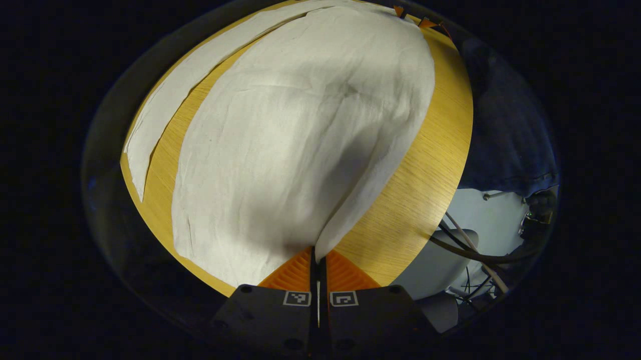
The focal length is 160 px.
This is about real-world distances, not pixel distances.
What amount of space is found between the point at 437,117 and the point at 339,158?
0.137 meters

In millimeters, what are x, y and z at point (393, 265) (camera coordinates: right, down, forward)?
(88, 113, 154)

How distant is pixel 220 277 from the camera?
164mm

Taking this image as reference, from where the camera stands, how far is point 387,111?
0.133 m

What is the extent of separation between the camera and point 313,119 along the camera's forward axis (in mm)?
133

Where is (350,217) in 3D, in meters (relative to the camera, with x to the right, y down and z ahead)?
(0.027, 0.035, 0.136)

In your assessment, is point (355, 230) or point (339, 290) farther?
point (355, 230)

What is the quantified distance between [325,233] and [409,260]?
0.121 m

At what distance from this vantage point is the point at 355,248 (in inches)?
6.11

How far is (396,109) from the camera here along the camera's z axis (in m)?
0.133

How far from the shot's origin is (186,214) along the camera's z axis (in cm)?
15.9

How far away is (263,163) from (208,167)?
72mm

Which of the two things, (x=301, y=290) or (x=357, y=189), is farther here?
(x=357, y=189)

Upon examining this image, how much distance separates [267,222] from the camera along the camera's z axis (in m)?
0.146

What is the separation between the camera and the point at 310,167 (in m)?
0.139

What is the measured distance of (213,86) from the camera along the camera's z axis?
0.458 feet

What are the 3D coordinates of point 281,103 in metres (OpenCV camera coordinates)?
(-0.037, -0.087, 0.135)

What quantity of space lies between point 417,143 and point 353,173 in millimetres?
82

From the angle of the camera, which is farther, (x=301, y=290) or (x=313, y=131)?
(x=313, y=131)

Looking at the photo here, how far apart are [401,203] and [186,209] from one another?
264mm

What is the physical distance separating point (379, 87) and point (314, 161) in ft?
0.371
